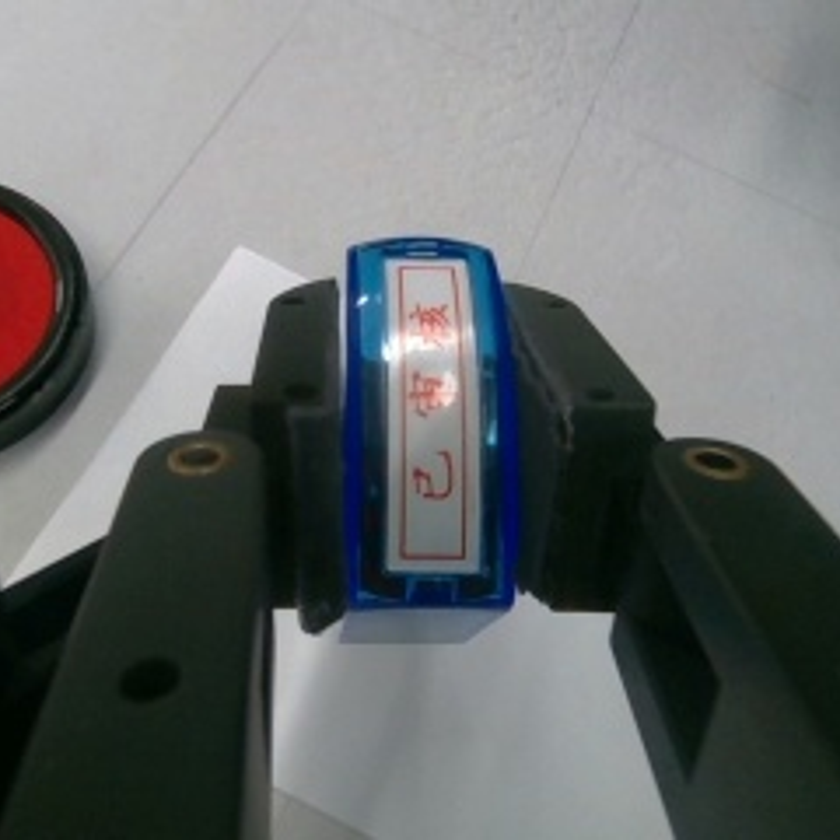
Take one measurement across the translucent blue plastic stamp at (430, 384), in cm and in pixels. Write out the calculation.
Physical span ≈ 4.4 cm
Endpoints: (430, 239), (430, 607)
Span in the image = 607 - 239 = 368 px
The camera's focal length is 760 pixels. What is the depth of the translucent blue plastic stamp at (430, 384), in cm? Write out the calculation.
Distance = focal length · physical span / span in the image = 760 · 4.4 / 368 = 9.1 cm
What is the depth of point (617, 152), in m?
0.225
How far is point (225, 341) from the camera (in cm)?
18.2
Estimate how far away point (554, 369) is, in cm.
8.9
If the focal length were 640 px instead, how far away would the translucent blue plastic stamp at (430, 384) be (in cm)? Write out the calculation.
Distance = focal length · physical span / span in the image = 640 · 4.4 / 368 = 7.7 cm
